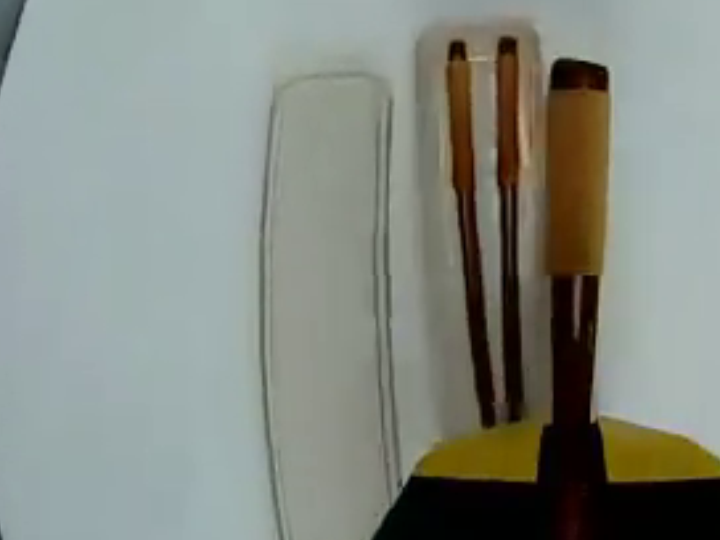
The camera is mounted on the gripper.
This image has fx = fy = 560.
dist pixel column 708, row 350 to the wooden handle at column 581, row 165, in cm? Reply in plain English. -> The direct distance between pixel column 708, row 350 and the wooden handle at column 581, row 165 works out to 12.1 centimeters.
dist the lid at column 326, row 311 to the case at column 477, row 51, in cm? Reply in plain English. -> The direct distance between the lid at column 326, row 311 and the case at column 477, row 51 works out to 12.6 centimeters.
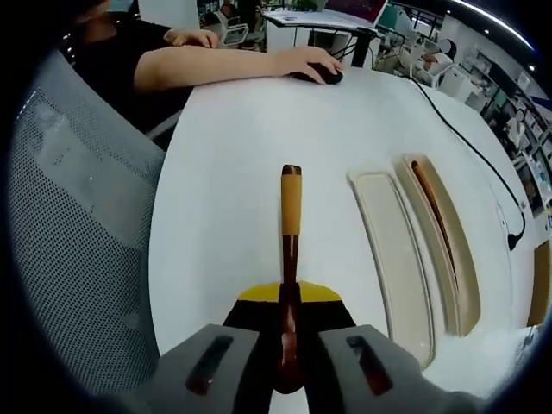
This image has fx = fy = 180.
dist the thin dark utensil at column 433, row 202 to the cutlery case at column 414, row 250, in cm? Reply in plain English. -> The direct distance between the thin dark utensil at column 433, row 202 and the cutlery case at column 414, row 250 works out to 6.9 centimeters.
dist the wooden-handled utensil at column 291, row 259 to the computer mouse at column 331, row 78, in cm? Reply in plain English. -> The direct distance between the wooden-handled utensil at column 291, row 259 and the computer mouse at column 331, row 78 works out to 32.4 centimeters.
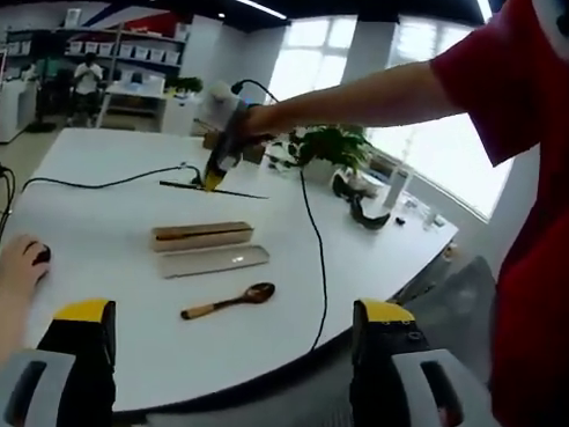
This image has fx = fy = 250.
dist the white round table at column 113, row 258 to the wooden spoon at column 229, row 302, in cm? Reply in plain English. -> The direct distance between the white round table at column 113, row 258 and the wooden spoon at column 229, row 302 works out to 22.6 centimeters.
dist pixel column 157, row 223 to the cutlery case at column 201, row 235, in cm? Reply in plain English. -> The direct distance between pixel column 157, row 223 and the cutlery case at column 201, row 235 works out to 11.0 centimeters.
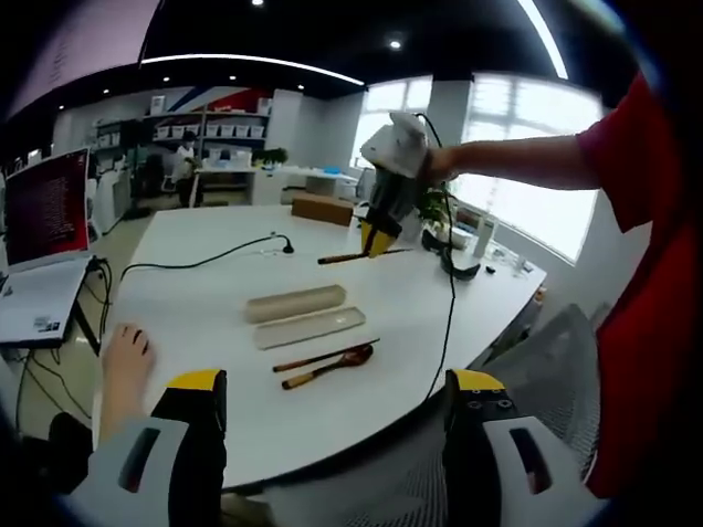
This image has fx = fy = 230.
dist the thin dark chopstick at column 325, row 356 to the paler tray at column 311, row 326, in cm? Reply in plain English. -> The direct distance between the thin dark chopstick at column 325, row 356 and the paler tray at column 311, row 326 works out to 8.3 centimeters.
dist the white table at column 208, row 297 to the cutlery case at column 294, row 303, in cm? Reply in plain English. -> The direct distance between the white table at column 208, row 297 and the cutlery case at column 294, row 303 works out to 20.5 centimeters.
